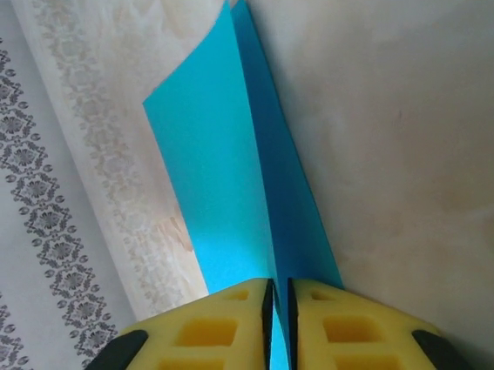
how far should the hand go to the side and up or down to be in front of the paper at (221, 132)
18 mm left; 36 mm up.
What's the depth of the paper at (221, 132) in this frame?
104 mm.
